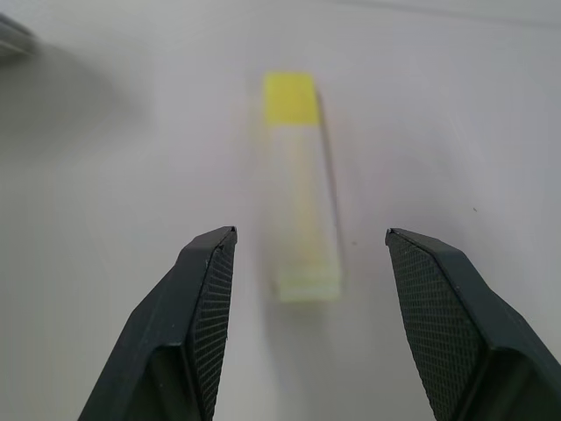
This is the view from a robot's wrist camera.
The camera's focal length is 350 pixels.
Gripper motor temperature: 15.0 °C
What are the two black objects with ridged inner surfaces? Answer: The gripper's fingers
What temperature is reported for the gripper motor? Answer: The gripper motor temperature is reported as 15.0 °C.
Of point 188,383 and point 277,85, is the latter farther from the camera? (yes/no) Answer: Yes
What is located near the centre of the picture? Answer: A pale, elongated object with a yellow end
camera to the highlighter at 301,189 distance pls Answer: About 15.4 centimeters from the camera.
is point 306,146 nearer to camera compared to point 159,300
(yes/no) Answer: No
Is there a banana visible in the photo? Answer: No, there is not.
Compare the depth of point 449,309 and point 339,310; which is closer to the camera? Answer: Point 449,309 is closest.
